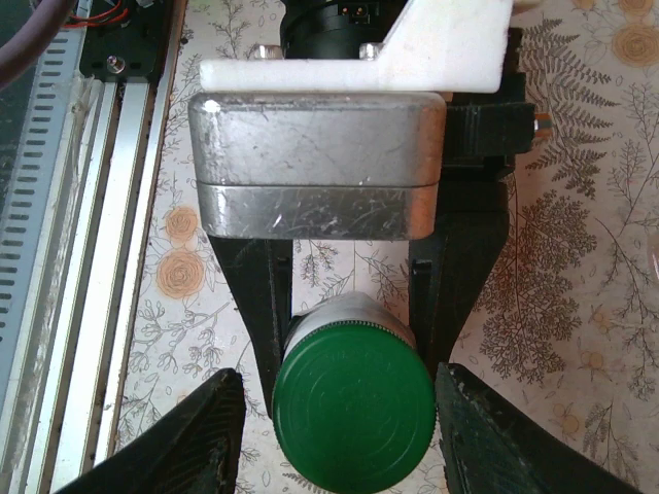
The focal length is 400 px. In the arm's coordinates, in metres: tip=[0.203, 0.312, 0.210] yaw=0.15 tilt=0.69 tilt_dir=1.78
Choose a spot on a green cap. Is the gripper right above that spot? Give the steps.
Green cap: pixel (353, 401)
Where the gripper would land: (339, 384)
Gap right in the image ≈ 0.004 m
Gap up in the image ≈ -0.004 m
Image right, in the arm's axes = (cos(yaw), sin(yaw)) = (cos(0.15), sin(0.15)) = (0.989, 0.149)
Image up, in the arm's axes = (-sin(yaw), cos(yaw)) = (-0.149, 0.989)
Move = gap right · image right + gap up · image up = 0.004 · (0.989, 0.149) + (-0.004) · (-0.149, 0.989) = (0.005, -0.003) m
New position = tip + move = (0.203, 0.312) + (0.005, -0.003) = (0.208, 0.309) m
Distance to move = √(0.005² + (-0.003)²) = 0.006 m
Lined up (within 0.02 m)? 0.006 < 0.02, so yes
